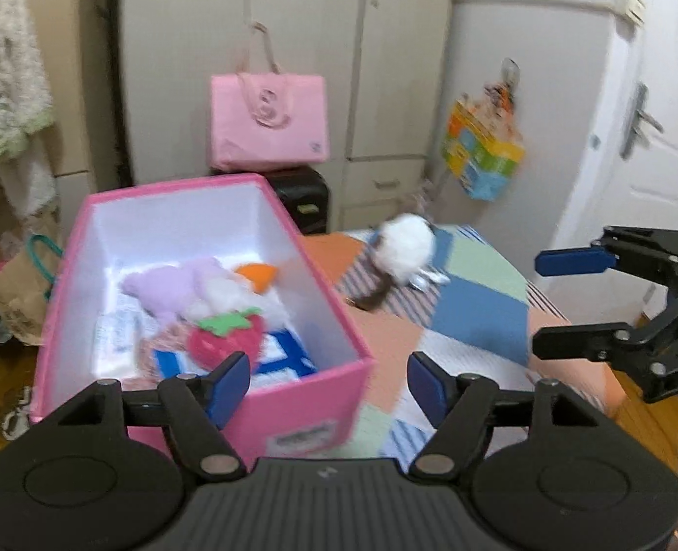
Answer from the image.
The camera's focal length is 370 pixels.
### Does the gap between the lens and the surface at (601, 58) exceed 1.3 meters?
nope

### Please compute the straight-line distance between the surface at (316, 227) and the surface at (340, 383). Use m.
My estimate is 0.860 meters.

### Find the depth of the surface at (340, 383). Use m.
Its depth is about 0.207 meters.

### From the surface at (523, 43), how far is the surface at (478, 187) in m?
Estimated: 0.471 meters.

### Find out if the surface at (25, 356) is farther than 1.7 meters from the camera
nope

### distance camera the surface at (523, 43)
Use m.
It's roughly 0.800 meters from the lens.

